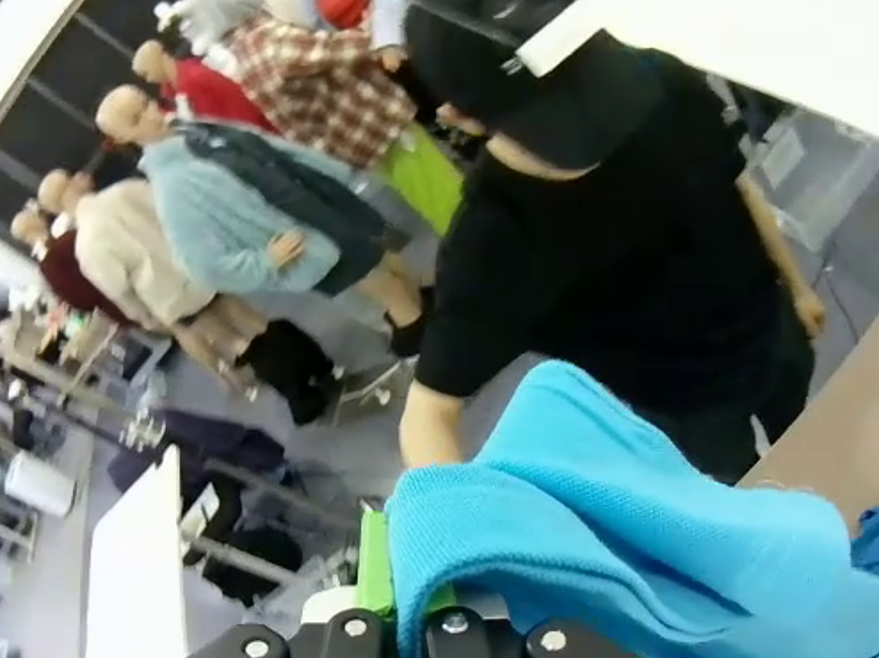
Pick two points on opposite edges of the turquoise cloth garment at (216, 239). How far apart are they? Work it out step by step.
Actual size ≈ 30.6 cm
Opposite edges: (191, 276), (251, 189)
Apparent size = sqrt((251 - 191)^2 + (276 - 189)^2) = 106 px
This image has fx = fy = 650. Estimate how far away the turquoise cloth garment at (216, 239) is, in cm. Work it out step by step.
Distance from the camera = focal length * actual size / apparent size = 650 * 30.6 / 106 = 187.6 cm
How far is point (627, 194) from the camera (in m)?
0.747
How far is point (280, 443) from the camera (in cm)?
307.4
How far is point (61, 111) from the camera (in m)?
5.674
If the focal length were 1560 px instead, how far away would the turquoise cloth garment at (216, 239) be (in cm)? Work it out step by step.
Distance from the camera = focal length * actual size / apparent size = 1560 * 30.6 / 106 = 450.3 cm
